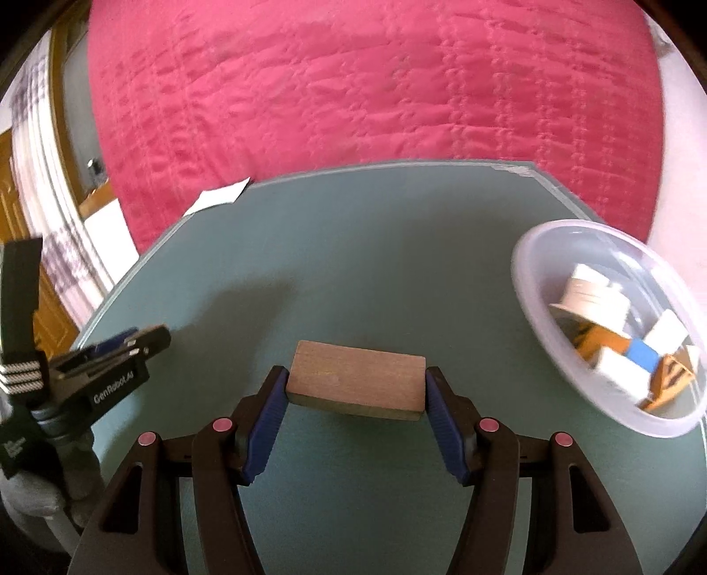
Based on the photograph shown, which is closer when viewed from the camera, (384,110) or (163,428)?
(163,428)

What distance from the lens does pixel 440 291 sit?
0.213 meters

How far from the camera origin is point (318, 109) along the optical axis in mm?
456

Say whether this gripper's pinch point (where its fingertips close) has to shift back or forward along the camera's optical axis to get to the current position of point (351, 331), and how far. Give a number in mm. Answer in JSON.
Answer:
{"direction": "forward", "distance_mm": 67}

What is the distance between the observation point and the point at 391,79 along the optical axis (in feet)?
1.308

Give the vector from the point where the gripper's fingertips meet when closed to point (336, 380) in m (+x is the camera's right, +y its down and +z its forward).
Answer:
(-0.009, -0.001, -0.017)

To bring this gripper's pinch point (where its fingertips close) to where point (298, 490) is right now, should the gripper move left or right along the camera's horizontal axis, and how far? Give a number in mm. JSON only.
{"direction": "left", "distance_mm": 31}

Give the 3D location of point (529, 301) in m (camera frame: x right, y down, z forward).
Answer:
(0.109, 0.002, 0.144)

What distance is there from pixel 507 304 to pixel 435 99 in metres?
0.455

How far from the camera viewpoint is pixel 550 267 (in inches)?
7.64

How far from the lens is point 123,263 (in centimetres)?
72.3

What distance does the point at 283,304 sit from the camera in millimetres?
231

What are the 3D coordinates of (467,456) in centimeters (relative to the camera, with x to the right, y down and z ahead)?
(3.2, 4.5, 6.4)

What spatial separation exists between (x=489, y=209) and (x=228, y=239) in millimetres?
362

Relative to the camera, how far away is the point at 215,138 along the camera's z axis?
1.651ft

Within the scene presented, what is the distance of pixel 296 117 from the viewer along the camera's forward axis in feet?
1.543

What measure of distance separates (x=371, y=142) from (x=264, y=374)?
499mm

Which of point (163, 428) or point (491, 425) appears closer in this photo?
point (491, 425)

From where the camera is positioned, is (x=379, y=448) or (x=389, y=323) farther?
(x=389, y=323)

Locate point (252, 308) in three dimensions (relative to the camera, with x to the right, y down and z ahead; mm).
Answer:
(-92, 9, 232)

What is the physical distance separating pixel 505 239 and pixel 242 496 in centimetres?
31.8

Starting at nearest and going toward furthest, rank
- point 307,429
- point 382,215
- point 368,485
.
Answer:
point 368,485 < point 307,429 < point 382,215

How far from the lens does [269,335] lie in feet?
0.674

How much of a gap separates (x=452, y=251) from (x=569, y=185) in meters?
0.500

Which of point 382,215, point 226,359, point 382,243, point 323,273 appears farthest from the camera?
point 382,215

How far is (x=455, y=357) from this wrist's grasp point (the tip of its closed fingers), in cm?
7.4

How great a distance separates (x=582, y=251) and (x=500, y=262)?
97 mm
